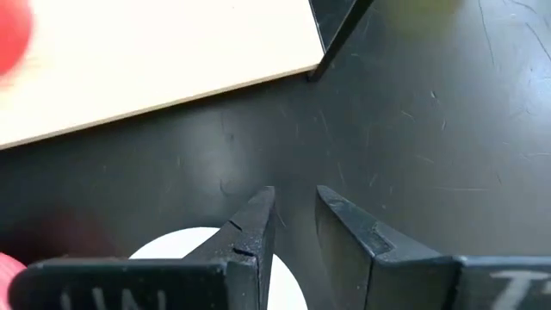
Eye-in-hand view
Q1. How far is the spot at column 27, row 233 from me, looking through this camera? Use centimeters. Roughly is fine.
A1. 26

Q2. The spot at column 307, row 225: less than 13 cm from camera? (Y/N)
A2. N.

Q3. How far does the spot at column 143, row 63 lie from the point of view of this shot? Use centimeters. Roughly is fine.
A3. 23

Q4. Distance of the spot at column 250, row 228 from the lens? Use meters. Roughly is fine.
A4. 0.07

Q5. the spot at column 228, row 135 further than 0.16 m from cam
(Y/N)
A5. Y.

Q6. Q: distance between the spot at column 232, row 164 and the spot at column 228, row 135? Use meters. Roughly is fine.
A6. 0.03

